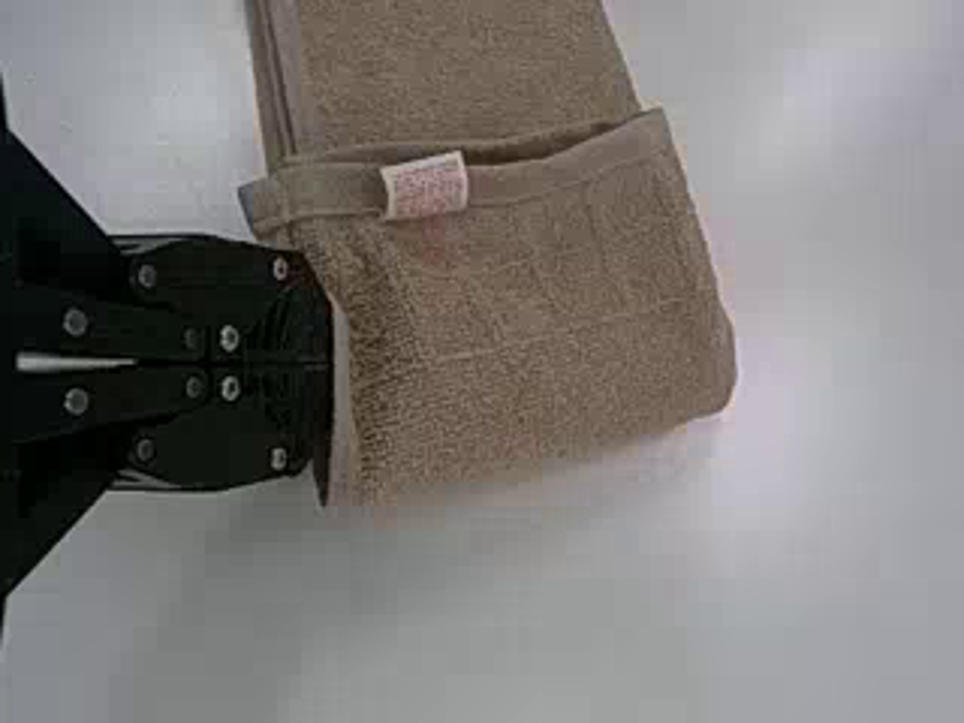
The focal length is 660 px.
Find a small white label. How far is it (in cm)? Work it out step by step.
Location: (429, 185)
Endpoints: (391, 194), (465, 179)
Apparent size = sqrt((465 - 391)**2 + (194 - 179)**2) = 76 px
Real size ~ 2.9 cm
Distance = focal length * real size / apparent size = 660 * 2.9 / 76 = 25.2 cm
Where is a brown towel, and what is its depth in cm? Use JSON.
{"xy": [384, 70], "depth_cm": 27.2}
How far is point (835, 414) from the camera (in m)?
0.352
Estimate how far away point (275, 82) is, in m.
0.251
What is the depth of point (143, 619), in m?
0.180
